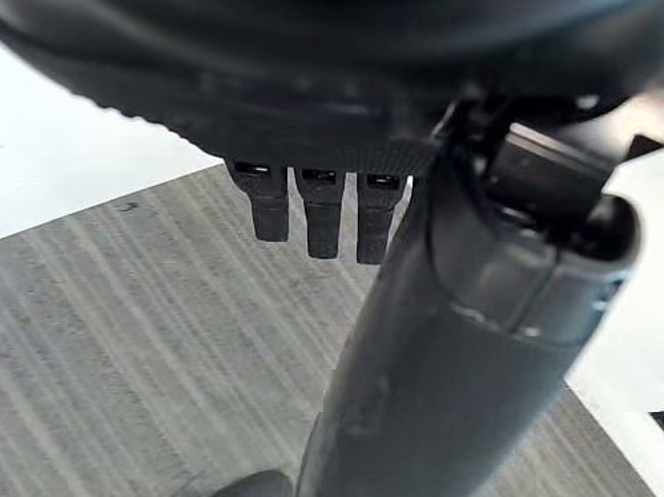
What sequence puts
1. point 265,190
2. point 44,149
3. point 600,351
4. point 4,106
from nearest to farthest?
point 265,190 < point 4,106 < point 44,149 < point 600,351

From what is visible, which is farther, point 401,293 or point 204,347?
point 204,347

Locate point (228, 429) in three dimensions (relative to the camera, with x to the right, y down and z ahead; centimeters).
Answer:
(-14.3, 25.4, 58.3)

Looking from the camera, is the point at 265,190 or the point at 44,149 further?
the point at 44,149

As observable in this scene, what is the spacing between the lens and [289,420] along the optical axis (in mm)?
608

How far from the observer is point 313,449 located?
0.084m

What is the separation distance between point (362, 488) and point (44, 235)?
27.15 inches

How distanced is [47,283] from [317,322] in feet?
1.234

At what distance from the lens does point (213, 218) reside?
2.344ft

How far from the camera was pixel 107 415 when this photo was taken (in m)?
0.554

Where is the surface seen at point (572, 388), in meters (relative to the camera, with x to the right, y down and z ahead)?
(0.500, 0.292, 0.777)

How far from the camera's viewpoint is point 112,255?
2.111ft

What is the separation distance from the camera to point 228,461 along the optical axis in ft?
1.859

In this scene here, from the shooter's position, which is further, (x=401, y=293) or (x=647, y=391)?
(x=647, y=391)

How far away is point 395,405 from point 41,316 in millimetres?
654

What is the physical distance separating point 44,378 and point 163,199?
297 mm

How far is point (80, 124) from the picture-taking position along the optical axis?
1.715 feet

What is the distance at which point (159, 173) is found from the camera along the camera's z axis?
686mm

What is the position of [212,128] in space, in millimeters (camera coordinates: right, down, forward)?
(-18, -19, 66)

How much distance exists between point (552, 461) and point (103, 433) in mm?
726

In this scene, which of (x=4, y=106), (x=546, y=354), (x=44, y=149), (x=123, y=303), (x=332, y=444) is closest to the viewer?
(x=546, y=354)

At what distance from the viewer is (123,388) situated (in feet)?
1.875

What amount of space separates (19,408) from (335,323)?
41.8 cm
